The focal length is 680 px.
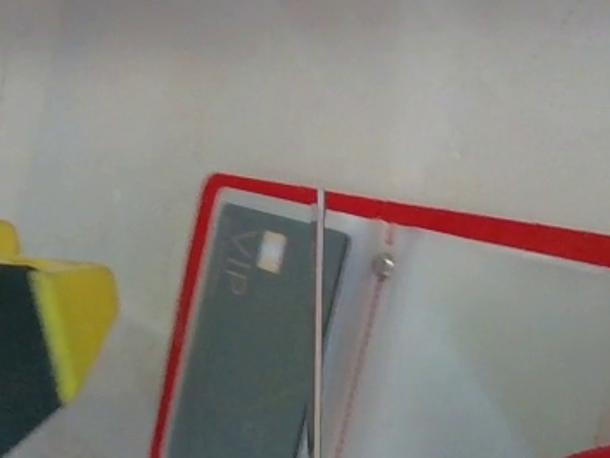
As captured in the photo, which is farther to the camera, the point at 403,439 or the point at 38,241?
the point at 38,241

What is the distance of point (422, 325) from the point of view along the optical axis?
0.544 ft

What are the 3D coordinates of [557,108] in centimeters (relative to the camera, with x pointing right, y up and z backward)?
(5.7, 2.7, -15.5)

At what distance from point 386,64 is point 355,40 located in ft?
0.05

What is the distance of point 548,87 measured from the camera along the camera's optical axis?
0.517ft

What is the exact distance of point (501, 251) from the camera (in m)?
0.16

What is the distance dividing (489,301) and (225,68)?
0.14 meters

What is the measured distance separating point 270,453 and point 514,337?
7.5cm

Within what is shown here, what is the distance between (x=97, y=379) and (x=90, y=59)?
154mm

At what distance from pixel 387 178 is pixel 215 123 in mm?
86

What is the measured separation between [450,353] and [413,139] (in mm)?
59

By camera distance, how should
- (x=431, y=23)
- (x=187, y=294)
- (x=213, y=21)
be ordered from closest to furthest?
(x=431, y=23)
(x=187, y=294)
(x=213, y=21)

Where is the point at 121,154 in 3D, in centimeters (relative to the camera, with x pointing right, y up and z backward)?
(-7.8, 3.2, -29.3)

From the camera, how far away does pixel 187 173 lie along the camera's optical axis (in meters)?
0.26

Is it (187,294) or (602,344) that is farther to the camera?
(187,294)

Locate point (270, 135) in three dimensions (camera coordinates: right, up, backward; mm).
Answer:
(-11, 30, -225)

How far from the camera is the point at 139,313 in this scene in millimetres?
264

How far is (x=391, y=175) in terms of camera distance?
0.19 meters

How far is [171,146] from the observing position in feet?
0.87

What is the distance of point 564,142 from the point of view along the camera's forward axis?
152mm

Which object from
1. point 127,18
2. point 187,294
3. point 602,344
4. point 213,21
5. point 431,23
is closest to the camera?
point 602,344

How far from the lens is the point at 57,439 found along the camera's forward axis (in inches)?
11.57

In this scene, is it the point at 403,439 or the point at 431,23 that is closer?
the point at 403,439
